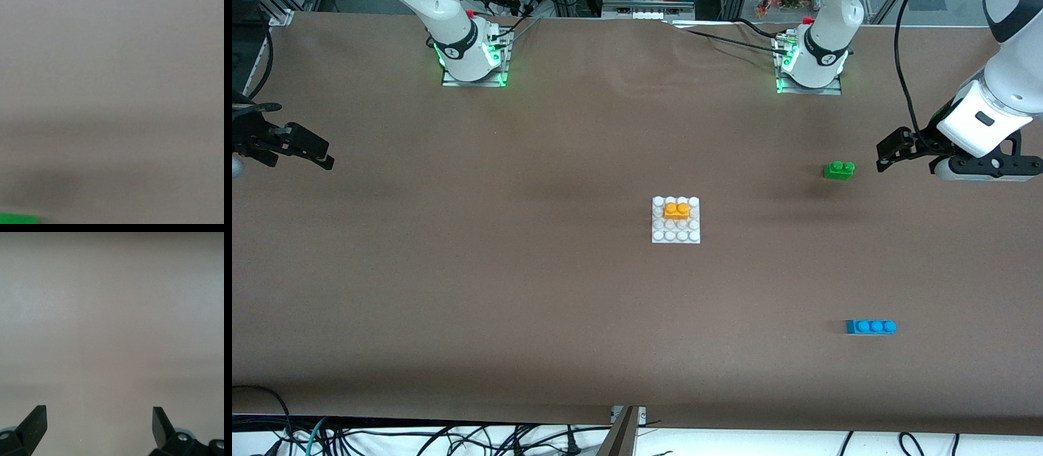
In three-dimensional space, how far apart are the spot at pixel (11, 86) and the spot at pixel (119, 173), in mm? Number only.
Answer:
179
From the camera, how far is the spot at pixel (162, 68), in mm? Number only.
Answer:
556
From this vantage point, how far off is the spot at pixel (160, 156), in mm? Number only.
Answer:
581
